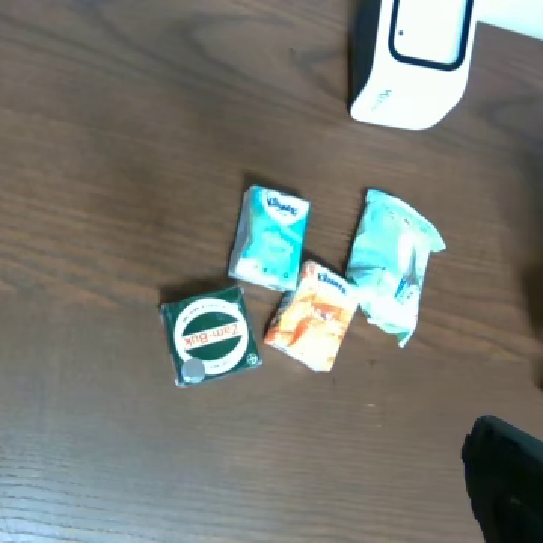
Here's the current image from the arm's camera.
tool tip to the tissue packet at x=395, y=240, distance please
A) 76 mm
B) 341 mm
C) 36 mm
D) 161 mm
B

How deep is the orange packet at x=315, y=311 relative to the fingertips, in the gripper's pointing direction?
A) 118 mm
B) 546 mm
C) 254 mm
D) 1174 mm
C

Find the left/right offset of the orange packet at x=315, y=311 relative to the tips of the gripper.
A) left 70 mm
B) right 70 mm
B

